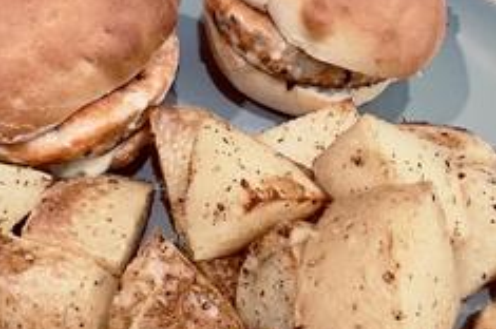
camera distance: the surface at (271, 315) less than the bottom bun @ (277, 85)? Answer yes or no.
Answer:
yes
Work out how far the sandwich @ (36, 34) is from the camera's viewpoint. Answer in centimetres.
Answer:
Its depth is about 34.8 centimetres.
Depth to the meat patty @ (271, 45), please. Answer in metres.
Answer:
It's about 0.379 metres away.
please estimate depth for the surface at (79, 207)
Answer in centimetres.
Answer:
I'd estimate 34.2 centimetres.
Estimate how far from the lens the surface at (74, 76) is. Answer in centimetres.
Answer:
Depth: 35.3 centimetres.
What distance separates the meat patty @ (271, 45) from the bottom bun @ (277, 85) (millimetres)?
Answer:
14 millimetres or so.
